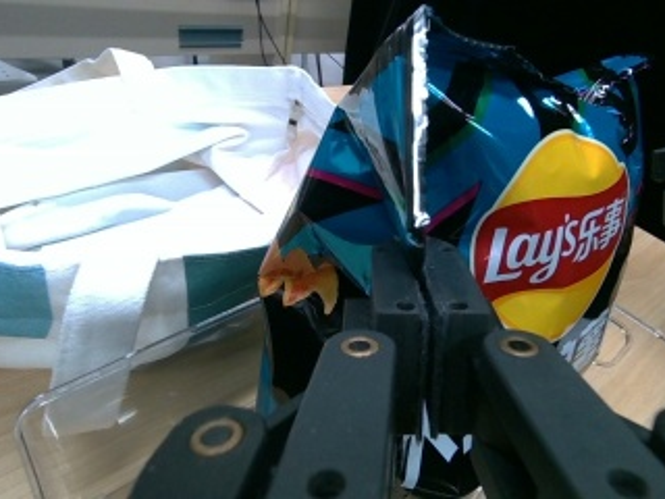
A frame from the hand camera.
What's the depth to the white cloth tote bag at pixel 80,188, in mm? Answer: Approximately 324 mm
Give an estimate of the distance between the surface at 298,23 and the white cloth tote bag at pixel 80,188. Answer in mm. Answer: Approximately 1502 mm
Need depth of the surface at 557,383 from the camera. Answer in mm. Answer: Approximately 61 mm
